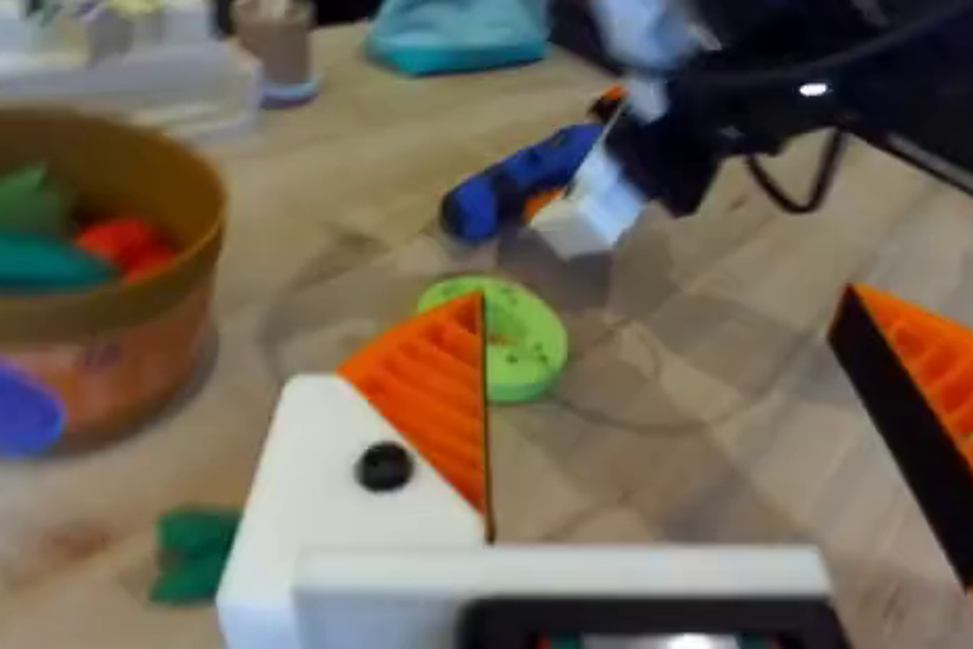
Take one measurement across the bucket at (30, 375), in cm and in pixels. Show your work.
Physical size ~ 15.1 cm
Edge pixels: (21, 109), (21, 454)
Apparent size = 454 - 109 = 345 px
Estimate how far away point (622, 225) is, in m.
0.435
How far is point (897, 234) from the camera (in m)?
0.722
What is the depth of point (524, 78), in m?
0.792
